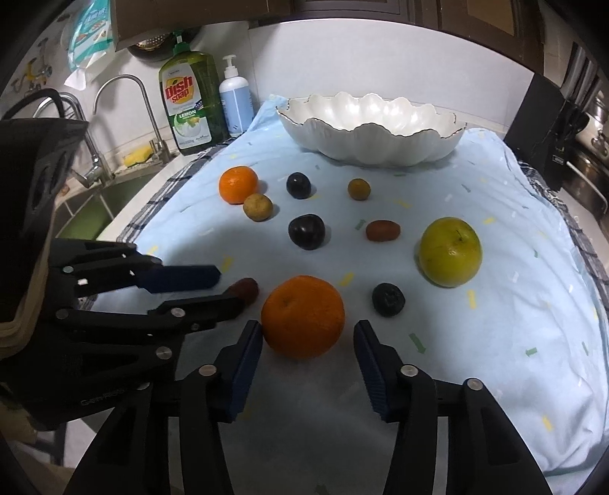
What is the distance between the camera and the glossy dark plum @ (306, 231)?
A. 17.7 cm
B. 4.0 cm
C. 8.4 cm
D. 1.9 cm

A

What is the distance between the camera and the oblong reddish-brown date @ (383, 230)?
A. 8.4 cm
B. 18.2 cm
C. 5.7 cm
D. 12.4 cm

B

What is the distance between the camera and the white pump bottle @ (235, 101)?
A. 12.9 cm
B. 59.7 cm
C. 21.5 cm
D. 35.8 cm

D

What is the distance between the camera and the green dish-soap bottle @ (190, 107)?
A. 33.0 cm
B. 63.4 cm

A

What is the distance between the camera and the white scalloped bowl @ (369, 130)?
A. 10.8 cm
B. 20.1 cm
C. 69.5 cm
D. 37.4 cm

B

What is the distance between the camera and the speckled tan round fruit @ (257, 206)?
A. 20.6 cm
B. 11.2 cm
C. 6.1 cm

A

